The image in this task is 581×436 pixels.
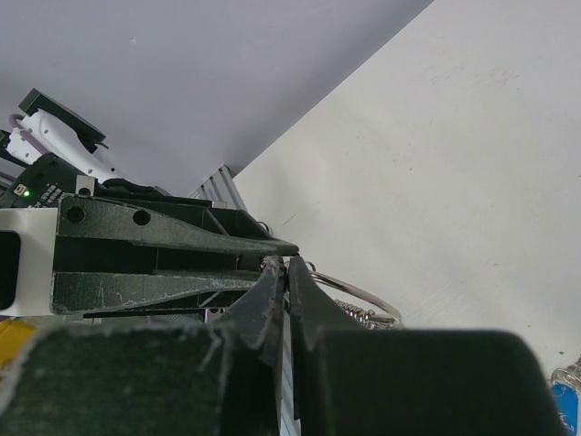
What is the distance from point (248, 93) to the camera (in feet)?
2.47

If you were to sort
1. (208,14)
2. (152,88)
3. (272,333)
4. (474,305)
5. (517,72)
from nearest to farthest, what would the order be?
1. (272,333)
2. (474,305)
3. (517,72)
4. (208,14)
5. (152,88)

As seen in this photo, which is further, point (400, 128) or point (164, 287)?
point (400, 128)

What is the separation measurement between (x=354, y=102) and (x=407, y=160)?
0.649ft

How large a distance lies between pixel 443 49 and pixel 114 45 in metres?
0.58

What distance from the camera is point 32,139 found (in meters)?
0.41

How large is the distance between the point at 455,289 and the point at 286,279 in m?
0.39

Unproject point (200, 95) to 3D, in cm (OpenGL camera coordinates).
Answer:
(-18.1, 24.6, -71.8)

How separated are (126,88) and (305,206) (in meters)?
0.40

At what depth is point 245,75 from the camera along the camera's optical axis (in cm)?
72.5

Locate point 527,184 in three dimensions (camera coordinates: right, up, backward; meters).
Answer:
(0.304, 0.043, -0.452)

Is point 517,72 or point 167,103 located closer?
point 517,72

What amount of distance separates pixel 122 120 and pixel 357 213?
48.7cm

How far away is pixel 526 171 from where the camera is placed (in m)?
0.46

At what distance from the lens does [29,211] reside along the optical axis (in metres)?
0.19

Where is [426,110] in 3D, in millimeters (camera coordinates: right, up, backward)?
(228, 180, -594)

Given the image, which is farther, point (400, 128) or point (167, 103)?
point (167, 103)

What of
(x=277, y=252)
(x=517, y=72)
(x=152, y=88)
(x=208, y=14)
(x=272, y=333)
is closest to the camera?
(x=272, y=333)

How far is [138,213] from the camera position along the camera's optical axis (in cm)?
18.2

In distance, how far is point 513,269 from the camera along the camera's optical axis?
0.41 metres

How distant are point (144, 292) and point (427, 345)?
168 mm

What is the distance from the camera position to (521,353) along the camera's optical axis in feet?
0.11

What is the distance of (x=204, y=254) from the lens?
19.6 cm
